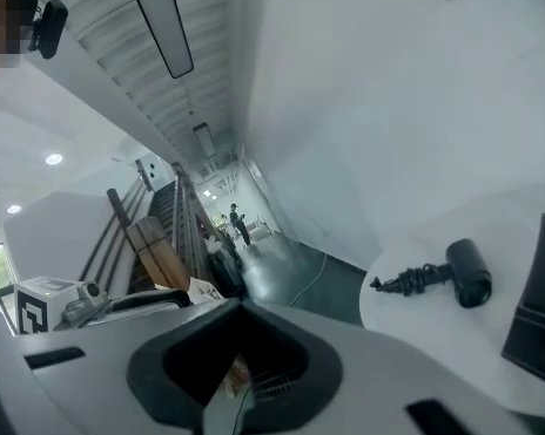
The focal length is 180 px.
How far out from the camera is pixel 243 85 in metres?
1.571

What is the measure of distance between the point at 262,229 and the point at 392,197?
3863mm

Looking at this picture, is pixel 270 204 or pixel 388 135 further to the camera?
pixel 270 204

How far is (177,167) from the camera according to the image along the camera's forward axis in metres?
2.669

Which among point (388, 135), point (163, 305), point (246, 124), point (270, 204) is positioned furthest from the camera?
point (270, 204)

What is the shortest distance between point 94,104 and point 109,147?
11.329ft

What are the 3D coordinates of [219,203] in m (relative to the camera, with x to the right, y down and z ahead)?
(-1.373, -0.367, 4.414)

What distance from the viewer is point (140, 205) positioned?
3.324 meters

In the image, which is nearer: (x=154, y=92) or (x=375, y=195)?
(x=375, y=195)

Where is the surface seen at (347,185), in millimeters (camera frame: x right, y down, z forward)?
(502, -209, 1163)

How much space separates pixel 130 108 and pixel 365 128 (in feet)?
5.941

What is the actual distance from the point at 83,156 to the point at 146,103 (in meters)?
2.267

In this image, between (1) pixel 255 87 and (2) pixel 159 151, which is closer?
(1) pixel 255 87

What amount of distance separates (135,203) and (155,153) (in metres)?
1.957

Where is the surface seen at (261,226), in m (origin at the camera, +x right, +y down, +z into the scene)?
(-0.285, 0.244, 4.592)

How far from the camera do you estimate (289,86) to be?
1.037 metres

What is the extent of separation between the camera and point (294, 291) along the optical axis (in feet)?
6.327

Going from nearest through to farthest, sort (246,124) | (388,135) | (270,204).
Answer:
1. (388,135)
2. (246,124)
3. (270,204)

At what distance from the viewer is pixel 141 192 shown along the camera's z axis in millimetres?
3733

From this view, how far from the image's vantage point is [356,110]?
74.7cm

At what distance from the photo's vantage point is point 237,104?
2.073 m

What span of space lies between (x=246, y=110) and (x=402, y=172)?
1.889 m

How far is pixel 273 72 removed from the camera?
1.065m
